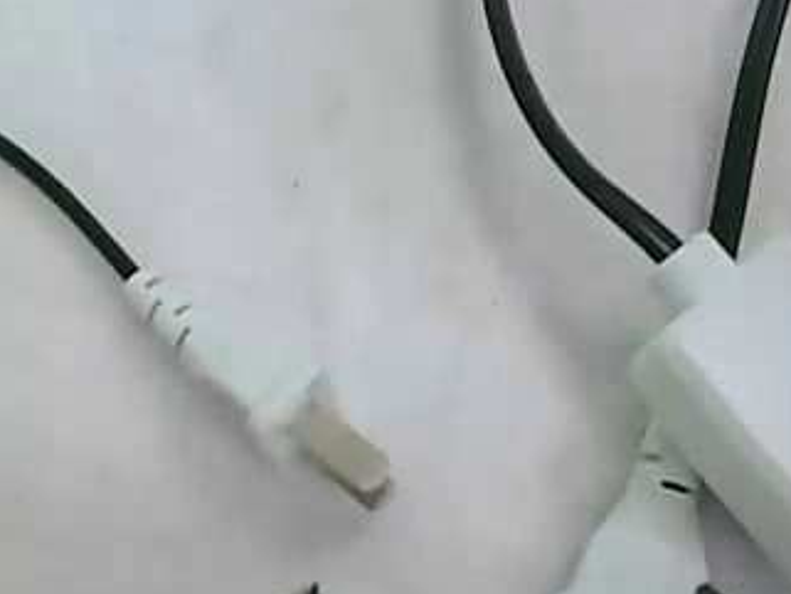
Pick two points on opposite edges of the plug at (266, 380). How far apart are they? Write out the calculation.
Actual size ≈ 1.2 cm
Endpoints: (238, 407), (297, 351)
Size in pixels = sqrt((297 - 238)^2 + (407 - 351)^2) = 81 px
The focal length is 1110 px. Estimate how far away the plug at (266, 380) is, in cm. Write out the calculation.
Depth = focal length * actual size / size in pixels = 1110 * 1.2 / 81 = 16.4 cm
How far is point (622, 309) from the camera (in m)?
0.176
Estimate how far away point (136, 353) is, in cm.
18.4
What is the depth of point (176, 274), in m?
0.185
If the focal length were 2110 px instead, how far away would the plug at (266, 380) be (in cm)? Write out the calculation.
Depth = focal length * actual size / size in pixels = 2110 * 1.2 / 81 = 31.3 cm
